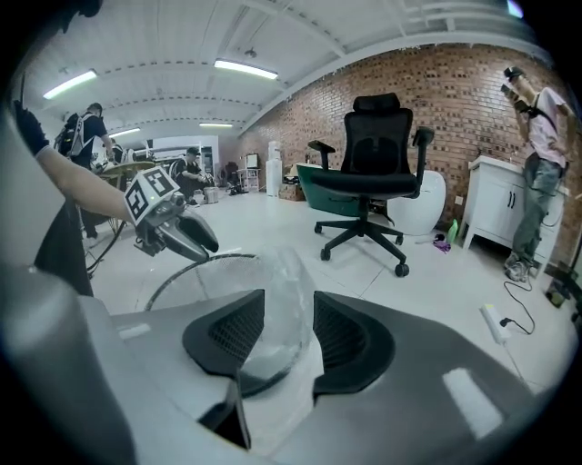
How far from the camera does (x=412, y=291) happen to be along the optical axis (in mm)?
448

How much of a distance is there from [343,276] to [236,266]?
1.657ft

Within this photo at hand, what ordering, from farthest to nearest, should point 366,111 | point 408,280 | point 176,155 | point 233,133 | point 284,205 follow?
1. point 233,133
2. point 176,155
3. point 284,205
4. point 366,111
5. point 408,280

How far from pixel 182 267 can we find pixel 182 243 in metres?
0.57

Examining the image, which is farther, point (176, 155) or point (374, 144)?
point (176, 155)

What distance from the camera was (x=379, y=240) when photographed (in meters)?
0.67

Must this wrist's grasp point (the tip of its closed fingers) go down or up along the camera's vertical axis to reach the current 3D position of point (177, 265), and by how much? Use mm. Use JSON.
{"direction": "down", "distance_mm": 151}

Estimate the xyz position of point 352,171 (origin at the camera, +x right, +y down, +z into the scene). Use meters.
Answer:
(0.456, -0.420, 0.918)

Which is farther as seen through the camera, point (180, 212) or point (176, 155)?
point (176, 155)

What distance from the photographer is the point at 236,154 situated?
5.36m

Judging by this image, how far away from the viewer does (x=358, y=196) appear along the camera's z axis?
59.9 cm

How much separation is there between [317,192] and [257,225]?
37.91 inches

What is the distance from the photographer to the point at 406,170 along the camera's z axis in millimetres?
676

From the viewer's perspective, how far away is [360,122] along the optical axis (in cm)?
81.5

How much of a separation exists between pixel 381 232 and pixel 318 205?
1.12 metres

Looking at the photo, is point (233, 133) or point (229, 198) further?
point (233, 133)

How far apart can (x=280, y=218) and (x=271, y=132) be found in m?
3.17

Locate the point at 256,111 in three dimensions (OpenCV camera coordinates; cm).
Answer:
(-113.5, -397.3, 375.4)

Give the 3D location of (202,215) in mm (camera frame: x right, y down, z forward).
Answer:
(-1154, -164, 1618)

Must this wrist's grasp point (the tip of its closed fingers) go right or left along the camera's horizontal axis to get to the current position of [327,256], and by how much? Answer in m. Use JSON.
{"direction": "right", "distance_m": 0.200}

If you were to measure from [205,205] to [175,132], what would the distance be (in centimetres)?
450.3

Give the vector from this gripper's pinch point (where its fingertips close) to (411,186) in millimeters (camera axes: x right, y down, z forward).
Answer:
(457, -208, 295)

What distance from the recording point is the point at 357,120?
2.708 feet

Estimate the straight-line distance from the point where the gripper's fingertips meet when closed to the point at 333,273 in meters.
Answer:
0.57

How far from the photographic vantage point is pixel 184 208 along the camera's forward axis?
0.805ft

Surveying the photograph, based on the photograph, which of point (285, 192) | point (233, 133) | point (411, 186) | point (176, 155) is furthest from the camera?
point (233, 133)

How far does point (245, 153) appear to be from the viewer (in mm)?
4998
